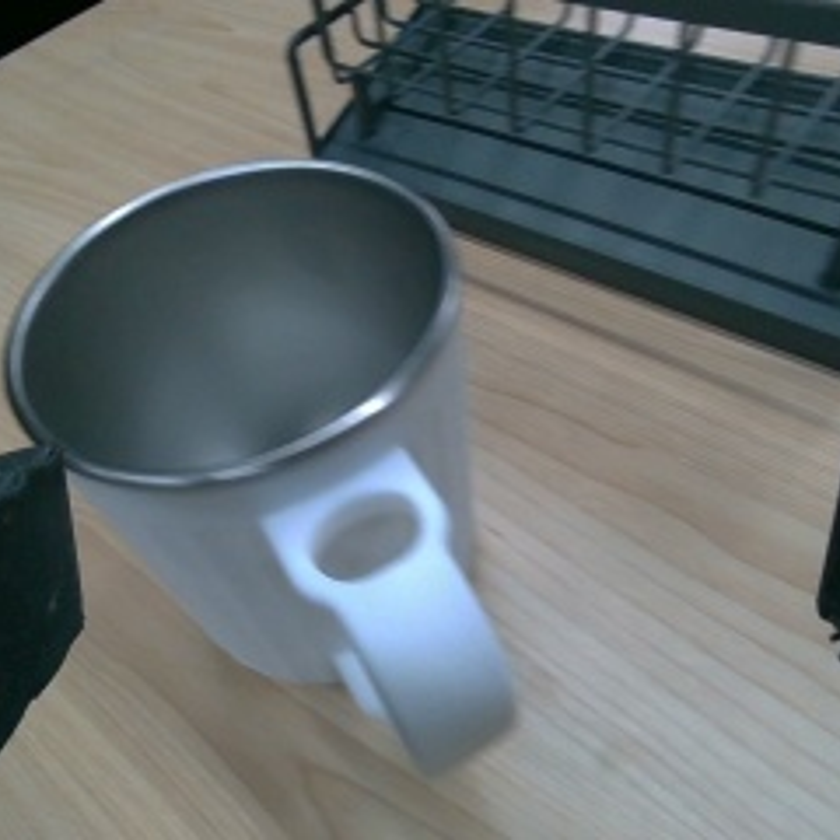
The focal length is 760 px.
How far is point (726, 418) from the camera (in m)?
0.227
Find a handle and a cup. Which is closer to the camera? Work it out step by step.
Handle: at (362, 544), depth ≈ 13.0 cm
Cup: at (239, 376), depth ≈ 19.4 cm
Comparison: 13.0 < 19.4
Answer: handle
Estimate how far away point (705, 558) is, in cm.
20.0
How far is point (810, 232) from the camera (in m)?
0.238
